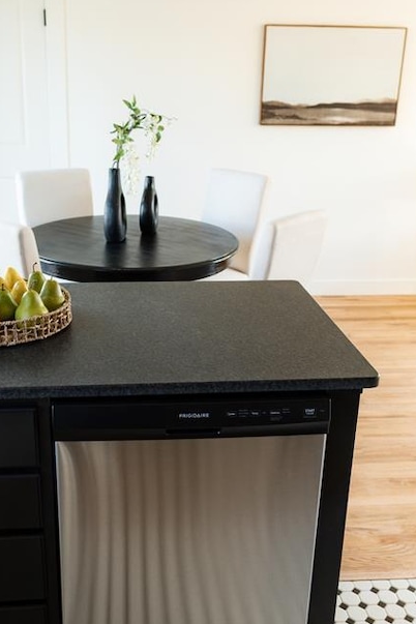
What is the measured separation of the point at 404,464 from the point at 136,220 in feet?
5.86

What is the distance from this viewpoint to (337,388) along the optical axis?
1.60 m

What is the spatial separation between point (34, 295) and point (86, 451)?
413 millimetres

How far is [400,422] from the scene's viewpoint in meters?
3.30

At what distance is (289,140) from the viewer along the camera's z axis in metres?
4.67

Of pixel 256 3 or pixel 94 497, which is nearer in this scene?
pixel 94 497

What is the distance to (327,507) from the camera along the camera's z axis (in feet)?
5.64

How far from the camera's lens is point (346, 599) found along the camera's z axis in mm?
2221

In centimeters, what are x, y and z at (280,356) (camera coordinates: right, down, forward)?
(17, 11, 170)

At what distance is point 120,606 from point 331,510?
0.56m

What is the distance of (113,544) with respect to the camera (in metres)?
1.64

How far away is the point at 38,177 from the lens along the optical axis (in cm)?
373

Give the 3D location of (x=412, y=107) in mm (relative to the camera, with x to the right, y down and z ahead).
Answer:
(1351, -1359, 4743)

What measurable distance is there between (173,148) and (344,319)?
1.56 m

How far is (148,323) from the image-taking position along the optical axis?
1.89 m

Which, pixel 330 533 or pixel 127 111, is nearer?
pixel 330 533

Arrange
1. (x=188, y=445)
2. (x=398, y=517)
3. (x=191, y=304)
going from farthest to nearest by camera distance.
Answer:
(x=398, y=517)
(x=191, y=304)
(x=188, y=445)

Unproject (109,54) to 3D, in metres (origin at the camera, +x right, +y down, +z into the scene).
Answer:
(-0.61, -1.59, 4.32)

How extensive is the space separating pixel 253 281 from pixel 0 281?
0.88m

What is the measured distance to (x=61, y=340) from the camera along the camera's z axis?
68.9 inches

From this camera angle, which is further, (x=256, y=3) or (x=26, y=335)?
(x=256, y=3)

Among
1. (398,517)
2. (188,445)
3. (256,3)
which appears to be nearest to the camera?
(188,445)

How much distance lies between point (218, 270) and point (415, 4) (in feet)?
8.62
